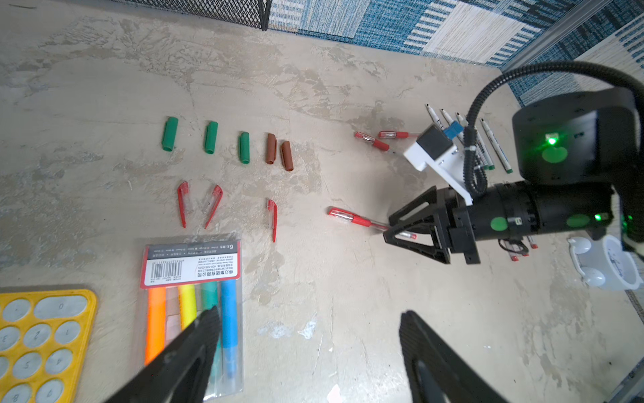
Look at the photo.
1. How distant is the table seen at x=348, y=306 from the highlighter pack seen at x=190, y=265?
Approx. 19.0 cm.
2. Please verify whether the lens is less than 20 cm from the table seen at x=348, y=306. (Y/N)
N.
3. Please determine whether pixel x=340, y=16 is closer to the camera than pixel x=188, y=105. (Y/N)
N.
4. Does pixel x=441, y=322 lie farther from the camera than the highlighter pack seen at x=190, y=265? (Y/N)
Y.
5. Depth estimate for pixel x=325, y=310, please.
Approx. 27.4 cm.
